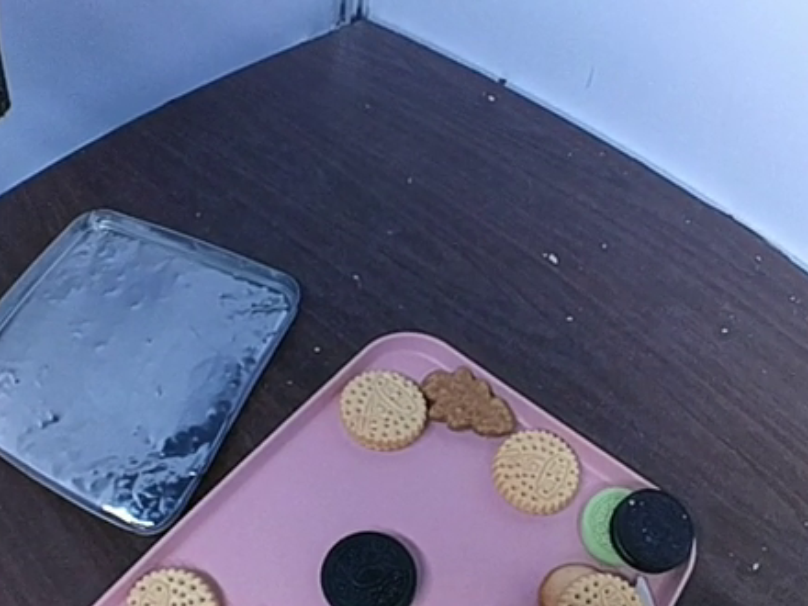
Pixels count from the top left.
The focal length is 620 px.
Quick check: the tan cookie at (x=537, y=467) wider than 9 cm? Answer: no
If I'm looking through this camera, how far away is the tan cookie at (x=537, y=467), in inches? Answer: 12.9 in
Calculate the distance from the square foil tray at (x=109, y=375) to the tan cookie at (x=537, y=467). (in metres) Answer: 0.251 m
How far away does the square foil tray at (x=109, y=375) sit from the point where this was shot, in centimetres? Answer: 32.4 cm
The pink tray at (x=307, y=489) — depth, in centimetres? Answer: 30.7 cm
